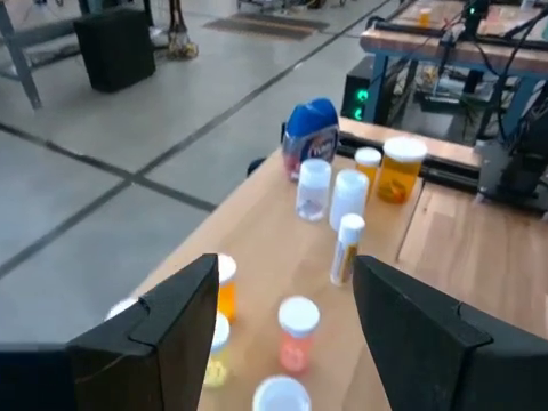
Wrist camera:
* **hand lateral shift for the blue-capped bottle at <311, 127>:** 47 millimeters right
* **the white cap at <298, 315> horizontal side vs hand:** right
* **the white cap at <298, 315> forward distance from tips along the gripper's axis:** 104 millimeters
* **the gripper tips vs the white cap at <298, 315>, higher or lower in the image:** higher
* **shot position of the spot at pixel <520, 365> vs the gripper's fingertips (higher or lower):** lower
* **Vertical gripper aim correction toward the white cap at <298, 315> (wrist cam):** down
